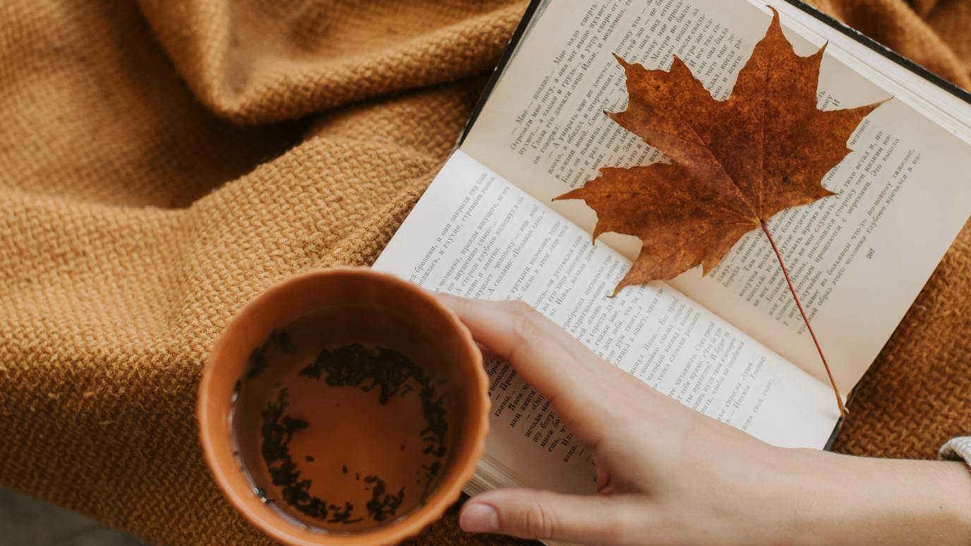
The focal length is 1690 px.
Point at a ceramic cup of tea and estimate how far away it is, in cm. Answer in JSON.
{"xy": [341, 411], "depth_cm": 60.1}
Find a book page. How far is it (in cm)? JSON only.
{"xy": [715, 39], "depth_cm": 67.9}
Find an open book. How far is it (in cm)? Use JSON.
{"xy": [686, 314], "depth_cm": 68.1}
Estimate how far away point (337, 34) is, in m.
0.790
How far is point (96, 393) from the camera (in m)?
0.683
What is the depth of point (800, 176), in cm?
67.3
